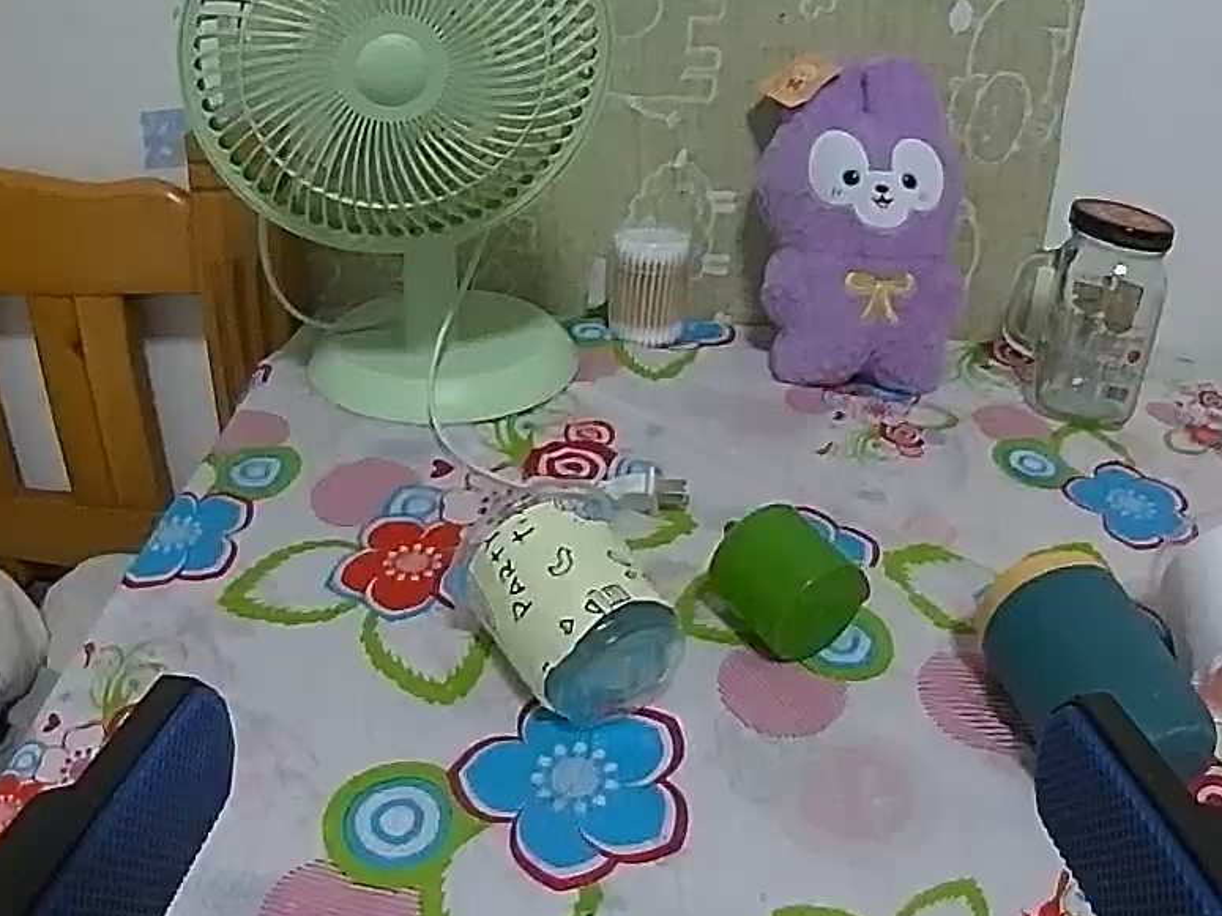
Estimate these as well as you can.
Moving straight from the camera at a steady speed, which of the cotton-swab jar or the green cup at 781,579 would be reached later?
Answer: the cotton-swab jar
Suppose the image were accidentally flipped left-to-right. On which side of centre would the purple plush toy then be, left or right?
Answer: left
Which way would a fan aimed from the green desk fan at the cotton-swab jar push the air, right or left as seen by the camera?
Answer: right
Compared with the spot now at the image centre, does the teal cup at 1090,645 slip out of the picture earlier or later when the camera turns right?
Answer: later
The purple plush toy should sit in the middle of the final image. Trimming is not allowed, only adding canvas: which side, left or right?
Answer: right
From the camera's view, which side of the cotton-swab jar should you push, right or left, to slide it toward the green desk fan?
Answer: right
